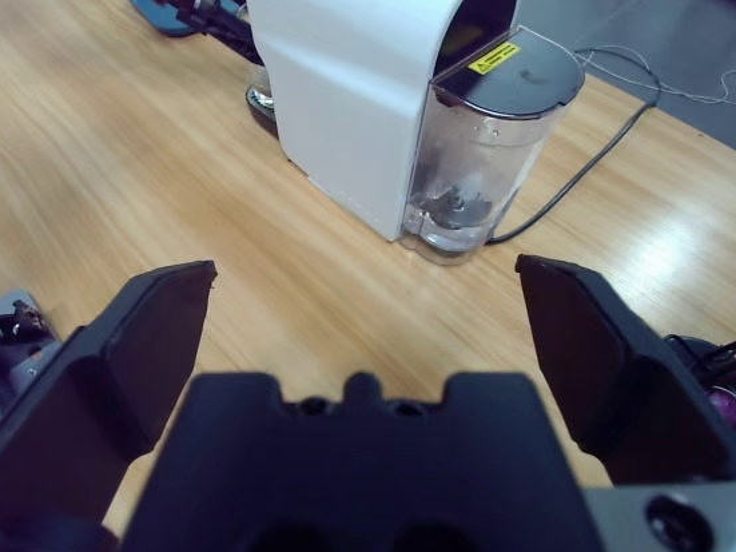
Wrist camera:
Prompt: is the camera less than 87 centimeters away from the point at (253, 31)
(yes/no)
Response: yes

Prompt: Work out how far the point at (438, 242) is from the point at (282, 254). In centimeters, please. Use a full sentence.
Response: From the point at (438, 242) to the point at (282, 254) it is 14.6 centimeters.

Prompt: What is the depth value of the point at (282, 254)? In centimeters, please. Use a full sentence.
Response: The picture puts the point at (282, 254) at a depth of 37.6 centimeters.

Prompt: What's nearer the camera in this picture, the point at (438, 242) or the point at (152, 169)? Use a full sentence.
Response: When the point at (438, 242) and the point at (152, 169) are compared by distance to the camera, the closer is the point at (438, 242).

